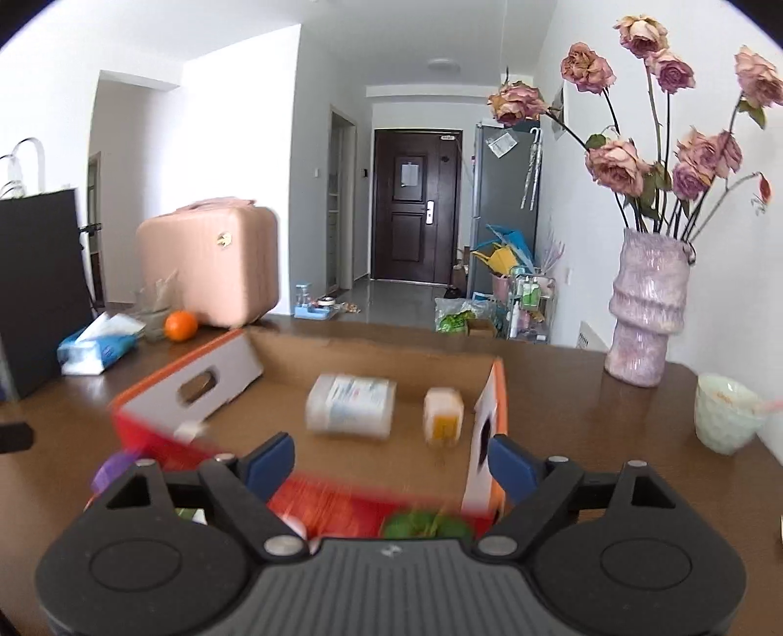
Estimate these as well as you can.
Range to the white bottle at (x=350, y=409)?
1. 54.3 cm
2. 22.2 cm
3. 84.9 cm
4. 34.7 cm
4
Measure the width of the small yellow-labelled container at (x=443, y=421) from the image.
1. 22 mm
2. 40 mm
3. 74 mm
2
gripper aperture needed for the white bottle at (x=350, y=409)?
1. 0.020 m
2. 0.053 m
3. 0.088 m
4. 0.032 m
3
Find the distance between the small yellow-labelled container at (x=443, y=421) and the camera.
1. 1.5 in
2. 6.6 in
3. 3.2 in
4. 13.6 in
4
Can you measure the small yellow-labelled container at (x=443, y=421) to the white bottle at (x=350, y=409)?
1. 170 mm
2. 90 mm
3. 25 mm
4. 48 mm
2
